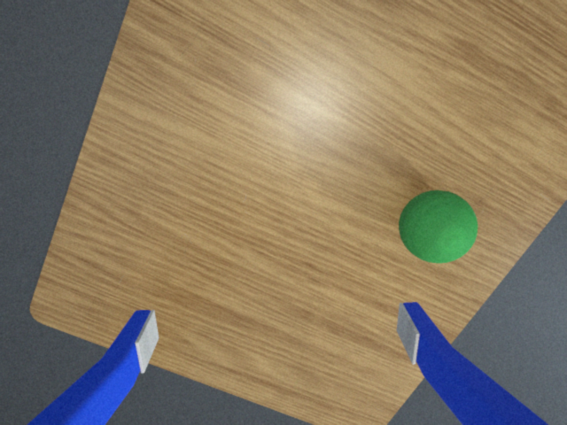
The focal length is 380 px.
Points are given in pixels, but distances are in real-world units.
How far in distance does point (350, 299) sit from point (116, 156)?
178mm

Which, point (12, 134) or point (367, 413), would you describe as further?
point (367, 413)

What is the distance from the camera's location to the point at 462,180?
0.233 meters

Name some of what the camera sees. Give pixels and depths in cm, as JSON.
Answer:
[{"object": "ball", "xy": [438, 227], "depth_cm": 20.0}]

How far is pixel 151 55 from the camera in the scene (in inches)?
8.12

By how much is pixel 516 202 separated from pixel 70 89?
277 mm

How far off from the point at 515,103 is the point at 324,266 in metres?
0.150

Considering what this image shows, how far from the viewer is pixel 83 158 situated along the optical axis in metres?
0.225

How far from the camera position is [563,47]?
8.18 inches

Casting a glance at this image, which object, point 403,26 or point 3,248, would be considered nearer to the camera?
point 403,26

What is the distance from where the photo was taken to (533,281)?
260 mm

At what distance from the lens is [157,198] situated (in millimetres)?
235

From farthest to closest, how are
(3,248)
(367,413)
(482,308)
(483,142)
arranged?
(367,413), (482,308), (3,248), (483,142)

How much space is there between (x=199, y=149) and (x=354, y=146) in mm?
93

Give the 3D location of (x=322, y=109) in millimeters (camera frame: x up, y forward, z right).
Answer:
(60, 217, 23)

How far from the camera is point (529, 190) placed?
0.236 metres

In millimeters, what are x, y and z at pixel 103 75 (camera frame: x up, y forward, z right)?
(77, 210, -101)

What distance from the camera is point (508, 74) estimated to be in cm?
21.2
